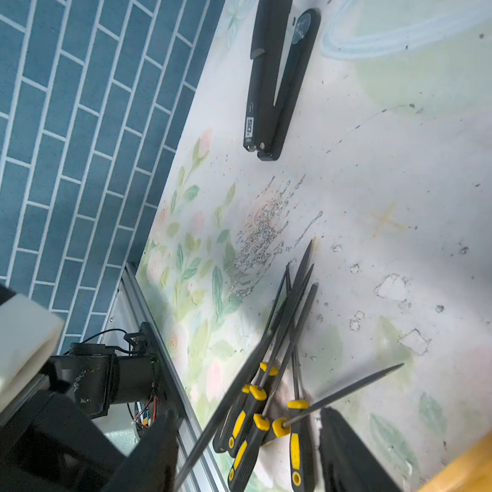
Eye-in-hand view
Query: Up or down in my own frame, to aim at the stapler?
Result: up
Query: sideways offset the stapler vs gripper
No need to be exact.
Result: right by 0.04 m
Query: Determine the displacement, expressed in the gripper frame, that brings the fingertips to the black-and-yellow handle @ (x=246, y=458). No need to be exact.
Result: right by 0.01 m, then down by 0.15 m, then forward by 0.08 m
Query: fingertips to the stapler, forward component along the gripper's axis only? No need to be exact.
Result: 0.29 m
